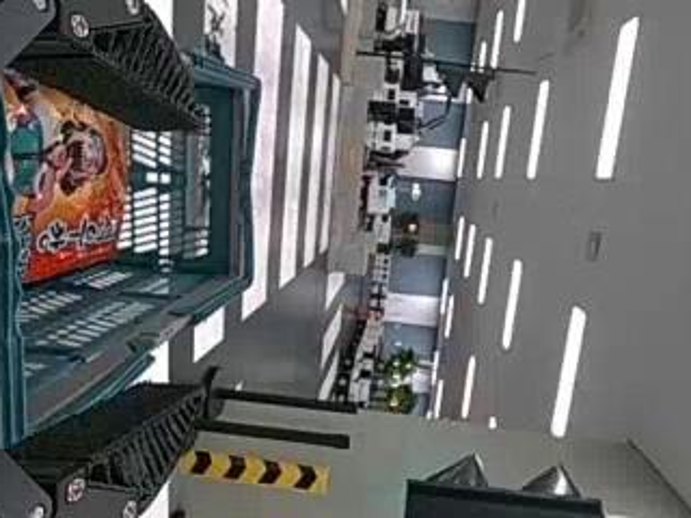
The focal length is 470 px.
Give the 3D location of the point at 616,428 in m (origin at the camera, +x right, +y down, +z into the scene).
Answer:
(1.917, 1.202, 3.176)

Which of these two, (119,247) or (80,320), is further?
(119,247)

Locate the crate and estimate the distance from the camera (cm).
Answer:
[242, 184], 45.7 cm

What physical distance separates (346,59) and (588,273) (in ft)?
13.197

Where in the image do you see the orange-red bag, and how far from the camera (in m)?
[80,171], 0.380 m

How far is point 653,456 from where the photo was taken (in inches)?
106.12

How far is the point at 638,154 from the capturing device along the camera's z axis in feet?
10.837

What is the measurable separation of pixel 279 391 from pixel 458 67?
180.10 inches

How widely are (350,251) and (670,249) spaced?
4.532m

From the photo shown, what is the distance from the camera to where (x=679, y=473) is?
2437mm

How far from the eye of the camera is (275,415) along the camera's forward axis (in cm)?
316.7

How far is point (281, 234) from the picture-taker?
13.375 ft

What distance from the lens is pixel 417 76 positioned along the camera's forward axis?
9615mm

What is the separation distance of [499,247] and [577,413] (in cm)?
410.2

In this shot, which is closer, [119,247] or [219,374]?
[119,247]

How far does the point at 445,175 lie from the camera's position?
12.800 m

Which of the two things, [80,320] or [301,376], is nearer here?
[80,320]

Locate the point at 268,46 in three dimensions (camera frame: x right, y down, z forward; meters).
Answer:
(-0.515, -1.446, 3.199)

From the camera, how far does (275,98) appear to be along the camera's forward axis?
3470 mm
